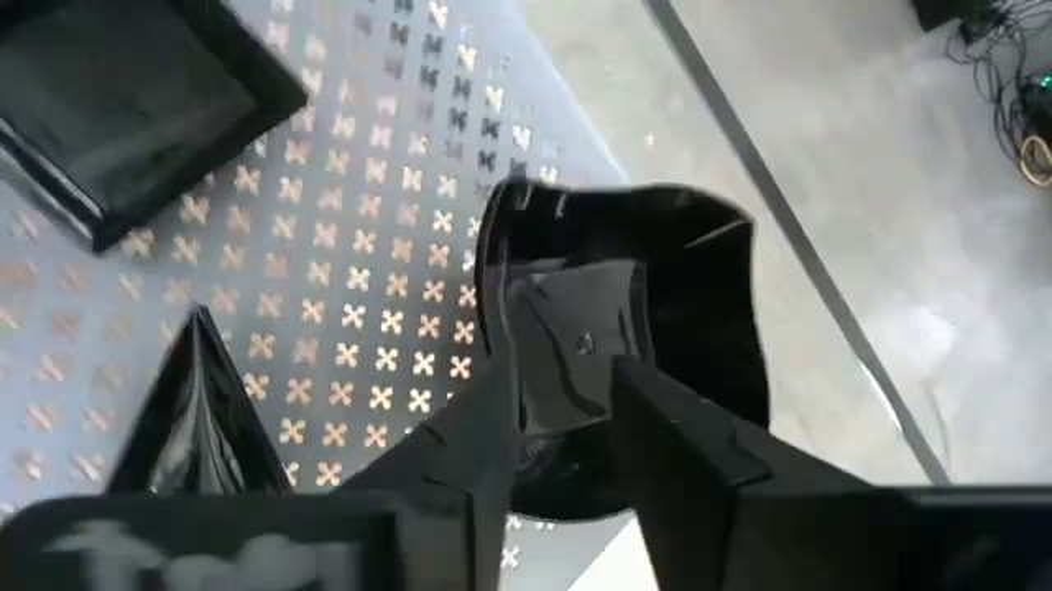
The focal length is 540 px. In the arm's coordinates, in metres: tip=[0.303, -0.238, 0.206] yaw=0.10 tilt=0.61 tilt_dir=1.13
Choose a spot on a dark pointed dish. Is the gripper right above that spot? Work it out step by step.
Dark pointed dish: at (199, 412)
Spot straight below the gripper: (486, 382)
Gap right in the image ≈ -0.073 m
Gap up in the image ≈ -0.006 m
Image right, in the arm's axes = (cos(yaw), sin(yaw)) = (cos(0.10), sin(0.10)) = (0.995, 0.100)
Image up, in the arm's axes = (-sin(yaw), cos(yaw)) = (-0.100, 0.995)
Move = gap right × image right + gap up × image up = -0.073 × (0.995, 0.100) + (-0.006) × (-0.100, 0.995) = (-0.072, -0.013) m
Goal = tip + move = (0.303, -0.238) + (-0.072, -0.013) = (0.231, -0.251) m
Length of the move = √((-0.072)² + (-0.013)²) = 0.073 m
Lined up (within 0.02 m)? 0.073 ≥ 0.02, so no
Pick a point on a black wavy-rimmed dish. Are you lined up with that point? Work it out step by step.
Black wavy-rimmed dish: at (658, 265)
Spot straight below the gripper: (486, 382)
Gap right in the image ≈ 0.053 m
Gap up in the image ≈ 0.038 m
Image right, in the arm's axes = (cos(yaw), sin(yaw)) = (cos(0.10), sin(0.10)) = (0.995, 0.100)
Image up, in the arm's axes = (-sin(yaw), cos(yaw)) = (-0.100, 0.995)
Move = gap right × image right + gap up × image up = 0.053 × (0.995, 0.100) + 0.038 × (-0.100, 0.995) = (0.049, 0.043) m
Goal = tip + move = (0.303, -0.238) + (0.049, 0.043) = (0.352, -0.195) m
Length of the move = √(0.049² + 0.043²) = 0.065 m
Lined up (within 0.02 m)? 0.065 ≥ 0.02, so no
